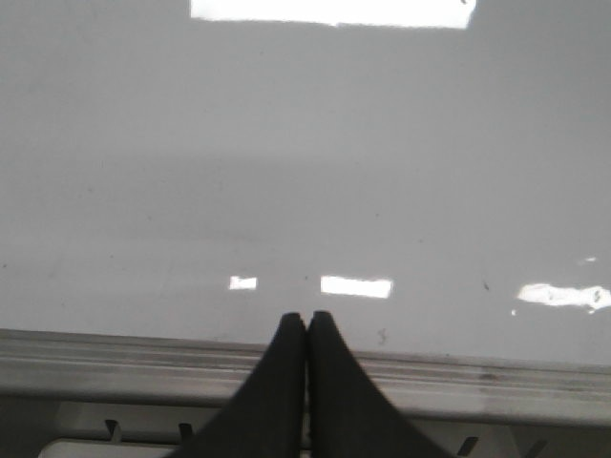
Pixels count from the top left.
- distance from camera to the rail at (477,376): 16.3 centimetres
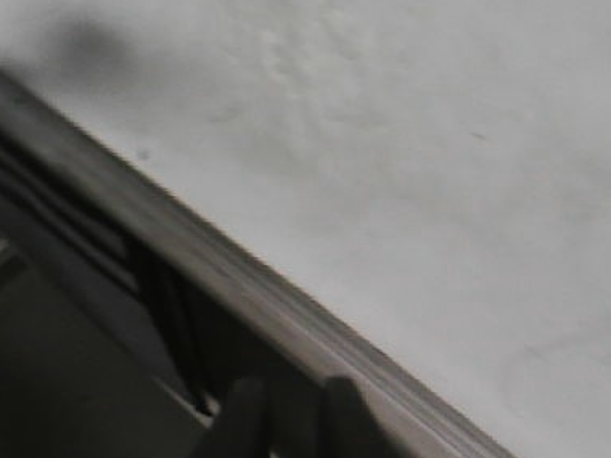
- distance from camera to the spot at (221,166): 26.0 centimetres
